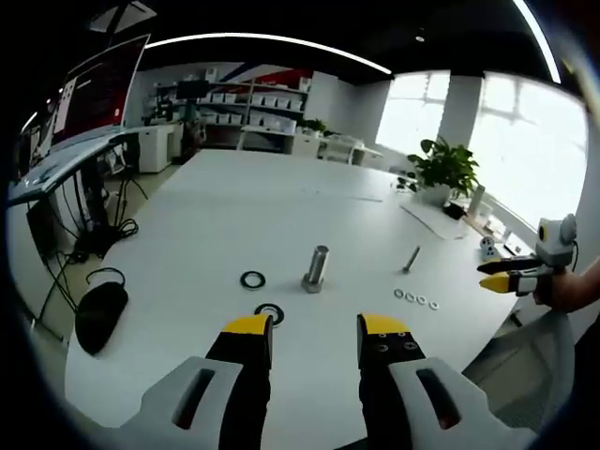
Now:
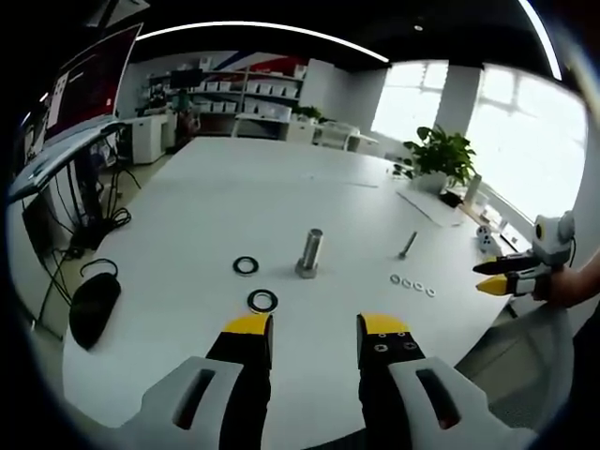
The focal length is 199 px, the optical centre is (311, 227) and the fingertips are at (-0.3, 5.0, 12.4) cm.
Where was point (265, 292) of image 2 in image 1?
[272, 306]
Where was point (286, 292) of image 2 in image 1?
[292, 307]
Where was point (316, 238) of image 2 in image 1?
[322, 254]
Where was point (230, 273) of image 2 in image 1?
[236, 287]
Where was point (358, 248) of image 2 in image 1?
[363, 263]
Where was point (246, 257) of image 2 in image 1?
[253, 272]
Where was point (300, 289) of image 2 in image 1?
[306, 303]
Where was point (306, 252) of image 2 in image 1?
[312, 267]
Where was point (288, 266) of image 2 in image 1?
[294, 281]
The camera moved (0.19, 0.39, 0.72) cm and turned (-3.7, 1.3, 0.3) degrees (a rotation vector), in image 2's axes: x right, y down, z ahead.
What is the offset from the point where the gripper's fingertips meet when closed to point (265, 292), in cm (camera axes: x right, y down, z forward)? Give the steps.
Same point in image 1: (272, 306)
Lens distortion: small
With the camera's turn undone = (272, 306) rotated by (3.7, -1.3, -0.3) degrees = (269, 292)
Disparity in x = 269 - 265 = 4 px, too small to triangulate
Depth ≈ 23.1 cm
Right of the camera ≈ -5.6 cm
Down from the camera ≈ 8.0 cm
Offset = (right, down, depth) - fingertips = (-5.6, 8.0, 23.1) - (-0.3, 5.0, 12.4) = (-5.3, 3.0, 10.7) cm
Between the fingers? no
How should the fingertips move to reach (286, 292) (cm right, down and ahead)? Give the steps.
Same point in image 1: (292, 307)
Lens distortion: small
With the camera's turn undone = (292, 307) rotated by (3.7, -1.3, -0.3) degrees = (288, 293)
Disparity in x = 288 - 286 = 2 px, too small to triangulate
Depth ≈ 23.9 cm
Right of the camera ≈ -3.2 cm
Down from the camera ≈ 8.2 cm
Offset = (right, down, depth) - fingertips = (-3.2, 8.2, 23.9) - (-0.3, 5.0, 12.4) = (-2.9, 3.2, 11.5) cm
Between the fingers? no
